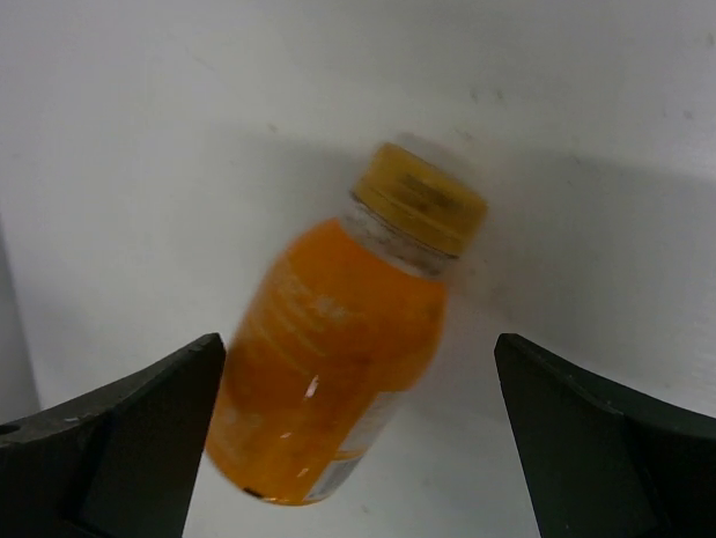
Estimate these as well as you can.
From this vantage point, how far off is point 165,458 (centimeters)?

10.6

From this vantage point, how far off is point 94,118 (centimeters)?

26.5

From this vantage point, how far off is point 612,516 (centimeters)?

7.8

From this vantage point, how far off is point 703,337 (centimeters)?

13.2

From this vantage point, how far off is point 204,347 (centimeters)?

13.3

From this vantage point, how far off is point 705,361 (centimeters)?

13.3

